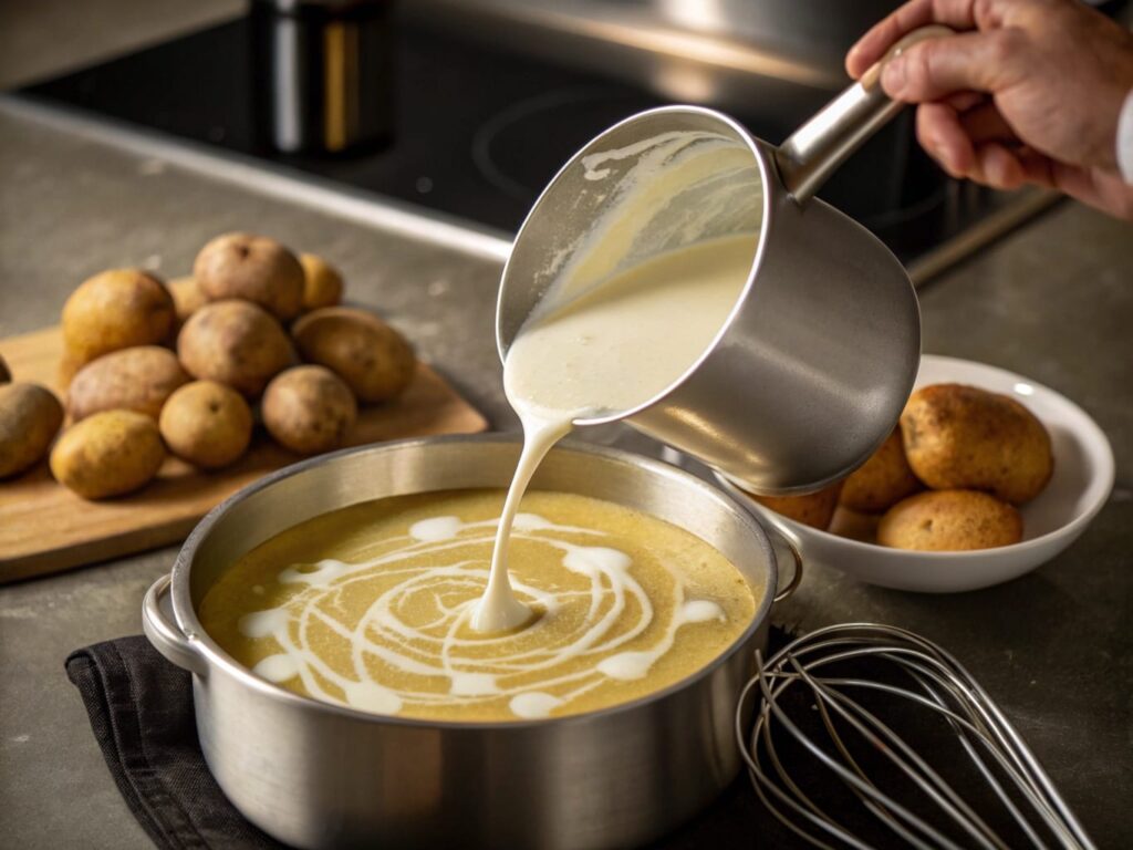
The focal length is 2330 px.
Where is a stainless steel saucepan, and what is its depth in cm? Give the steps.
Pixel: (792, 296)
Opposite edges: (605, 133), (884, 438)
Apparent size = √((884 - 605)² + (438 - 133)²) = 413 px
Physical size ≈ 15.8 cm
Distance = focal length · physical size / apparent size = 2330 · 15.8 / 413 = 89.1 cm
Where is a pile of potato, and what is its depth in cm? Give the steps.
Pixel: (939, 477)
Opposite edges: (771, 509), (1048, 438)
Apparent size = √((1048 - 771)² + (509 - 438)²) = 286 px
Physical size ≈ 12.5 cm
Distance = focal length · physical size / apparent size = 2330 · 12.5 / 286 = 101.8 cm
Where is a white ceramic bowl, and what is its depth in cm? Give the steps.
Pixel: (1040, 515)
Opposite edges: (812, 562), (1108, 443)
Apparent size = √((1108 - 812)² + (562 - 443)²) = 319 px
Physical size ≈ 14.2 cm
Distance = focal length · physical size / apparent size = 2330 · 14.2 / 319 = 103.7 cm
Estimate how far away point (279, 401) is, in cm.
109.2
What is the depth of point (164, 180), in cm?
144.6
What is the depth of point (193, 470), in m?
1.094
